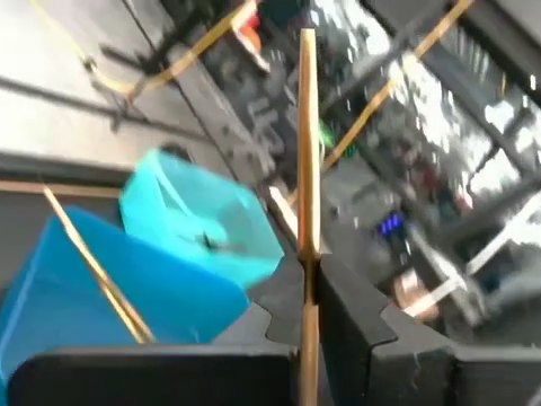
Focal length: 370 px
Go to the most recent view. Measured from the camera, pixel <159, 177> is 0.385 metres away.
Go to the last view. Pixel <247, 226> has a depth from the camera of 0.498 metres.
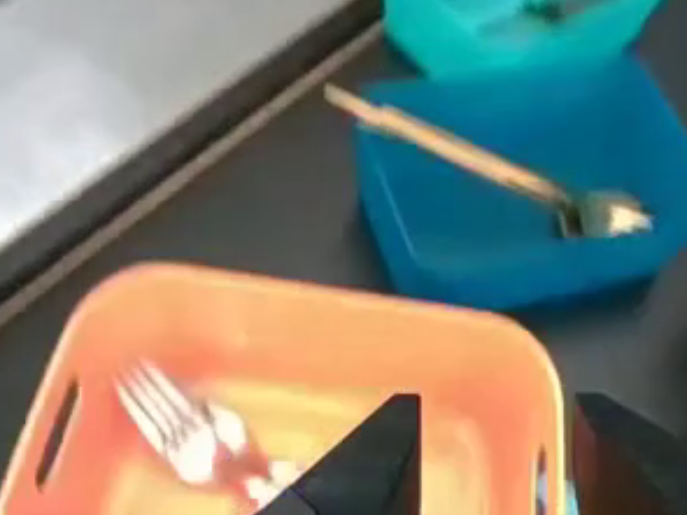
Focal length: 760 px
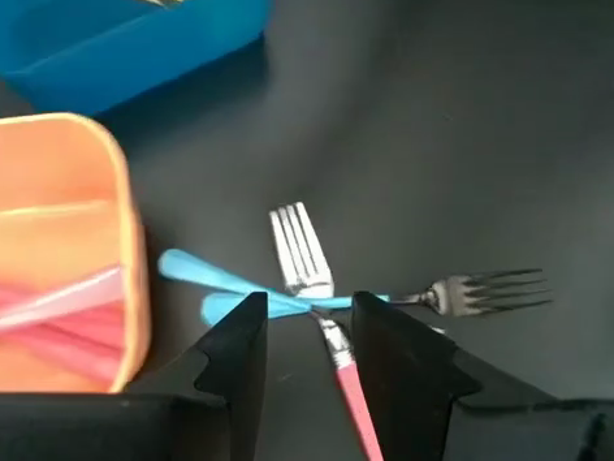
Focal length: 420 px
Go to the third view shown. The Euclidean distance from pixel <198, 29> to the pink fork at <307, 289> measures 0.178 metres.
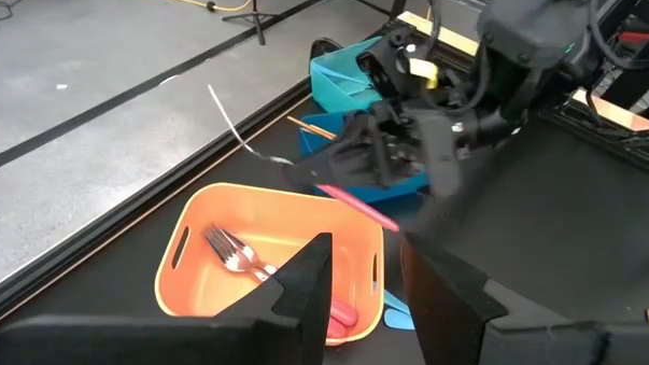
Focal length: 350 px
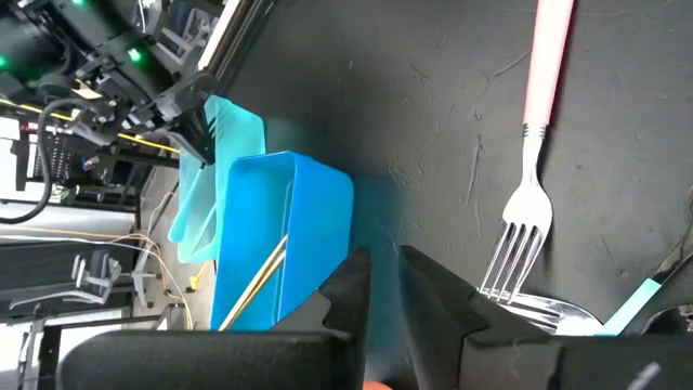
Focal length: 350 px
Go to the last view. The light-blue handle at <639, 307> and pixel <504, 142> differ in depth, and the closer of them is the light-blue handle at <639, 307>.
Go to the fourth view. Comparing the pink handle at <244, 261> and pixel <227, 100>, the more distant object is pixel <227, 100>.
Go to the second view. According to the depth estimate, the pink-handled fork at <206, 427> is 0.357 metres from the camera.
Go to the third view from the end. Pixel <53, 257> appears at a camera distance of 0.247 metres.
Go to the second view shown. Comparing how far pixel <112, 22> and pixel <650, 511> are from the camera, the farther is pixel <112, 22>.
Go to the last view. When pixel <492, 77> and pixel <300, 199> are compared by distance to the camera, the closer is pixel <492, 77>.
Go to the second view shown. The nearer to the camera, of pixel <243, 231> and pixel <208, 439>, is pixel <208, 439>.
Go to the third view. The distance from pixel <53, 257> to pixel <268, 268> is 0.134 metres.
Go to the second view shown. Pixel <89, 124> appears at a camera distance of 1.586 metres.
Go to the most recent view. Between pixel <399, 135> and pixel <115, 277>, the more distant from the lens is pixel <115, 277>.
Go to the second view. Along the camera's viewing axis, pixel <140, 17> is 1.771 metres out.
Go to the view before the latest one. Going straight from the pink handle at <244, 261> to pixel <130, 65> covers 1.949 metres.
